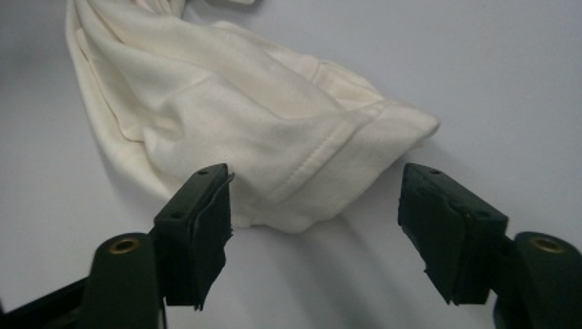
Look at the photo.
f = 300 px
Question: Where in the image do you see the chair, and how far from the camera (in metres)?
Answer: Chair not found

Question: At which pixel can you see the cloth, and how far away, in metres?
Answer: (240, 117), 0.099 m

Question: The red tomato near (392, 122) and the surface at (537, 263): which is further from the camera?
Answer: Not in the image

